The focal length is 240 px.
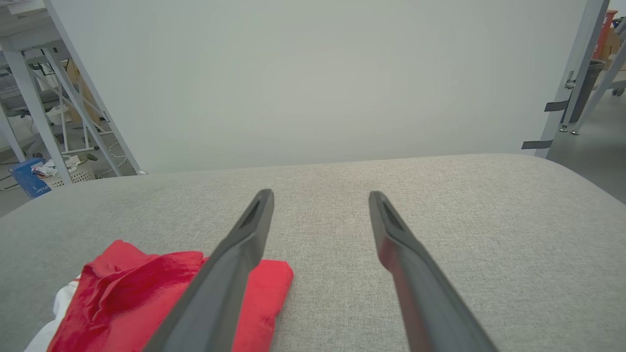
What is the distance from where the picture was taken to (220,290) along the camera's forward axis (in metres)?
0.07

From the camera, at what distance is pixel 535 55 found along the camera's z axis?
18.25 inches

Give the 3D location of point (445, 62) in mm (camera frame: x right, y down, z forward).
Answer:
(282, -237, 500)

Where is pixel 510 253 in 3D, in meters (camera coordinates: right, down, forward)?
(0.192, 0.076, 0.226)

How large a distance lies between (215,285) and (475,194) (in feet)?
1.13

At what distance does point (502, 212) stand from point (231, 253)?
0.32 metres

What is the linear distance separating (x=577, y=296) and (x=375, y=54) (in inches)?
19.49

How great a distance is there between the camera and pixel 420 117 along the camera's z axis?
56.9 cm

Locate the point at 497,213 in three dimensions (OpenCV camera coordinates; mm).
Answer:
(217, 45, 276)

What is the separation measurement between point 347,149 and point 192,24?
18.70 inches

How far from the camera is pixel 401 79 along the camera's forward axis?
0.53 meters

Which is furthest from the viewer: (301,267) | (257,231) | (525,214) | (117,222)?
(117,222)

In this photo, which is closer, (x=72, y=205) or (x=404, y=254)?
(x=404, y=254)

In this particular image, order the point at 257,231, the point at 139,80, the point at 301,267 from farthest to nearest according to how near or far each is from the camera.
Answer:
the point at 139,80 → the point at 301,267 → the point at 257,231

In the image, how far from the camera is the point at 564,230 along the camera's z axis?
0.24 m

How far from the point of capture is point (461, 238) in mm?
249

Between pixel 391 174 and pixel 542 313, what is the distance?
241 mm

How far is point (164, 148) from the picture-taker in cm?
75.6

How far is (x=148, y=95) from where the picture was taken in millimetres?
663

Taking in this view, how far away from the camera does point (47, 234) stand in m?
0.35

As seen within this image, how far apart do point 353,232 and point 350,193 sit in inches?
3.15

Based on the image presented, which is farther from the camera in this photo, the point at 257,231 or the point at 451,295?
the point at 257,231

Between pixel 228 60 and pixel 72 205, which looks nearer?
pixel 72 205
